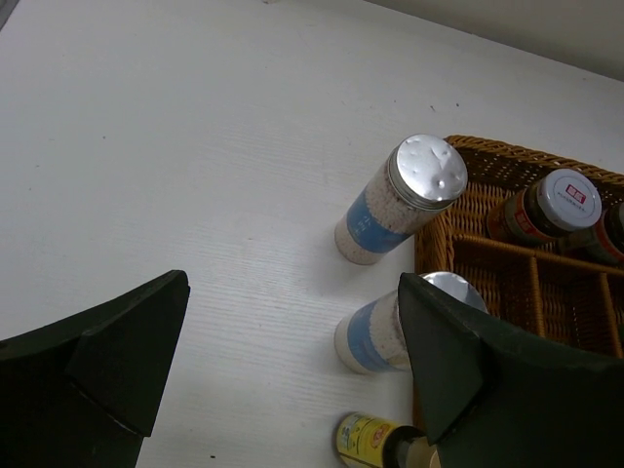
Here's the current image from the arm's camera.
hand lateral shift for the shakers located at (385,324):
5.9 cm to the right
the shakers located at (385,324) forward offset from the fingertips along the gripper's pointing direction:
3.5 cm
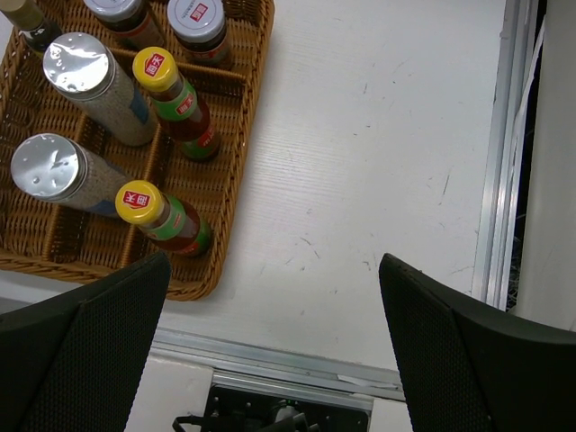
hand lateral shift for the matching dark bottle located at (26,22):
24.2 cm to the left
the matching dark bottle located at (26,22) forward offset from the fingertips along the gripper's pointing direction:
26.9 cm
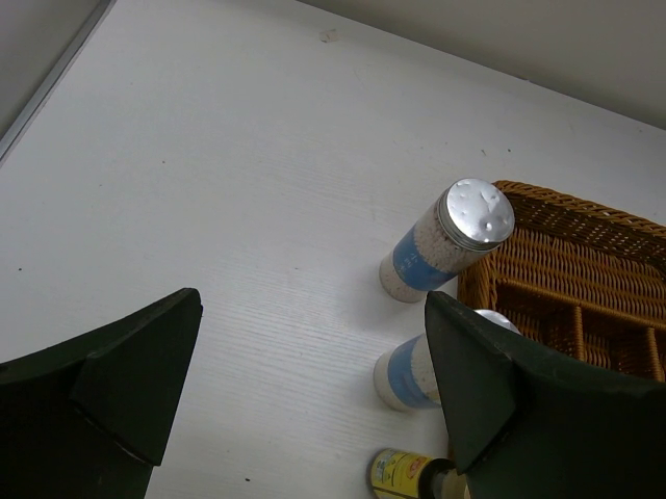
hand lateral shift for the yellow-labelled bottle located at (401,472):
6.0 cm to the right
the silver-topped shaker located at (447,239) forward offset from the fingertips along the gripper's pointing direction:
12.0 cm
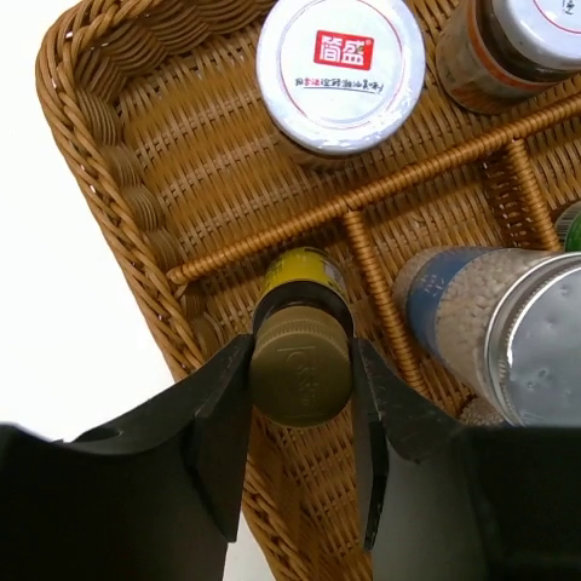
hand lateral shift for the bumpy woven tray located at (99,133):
9.9 cm to the left
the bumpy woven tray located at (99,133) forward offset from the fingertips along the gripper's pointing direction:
11.7 cm
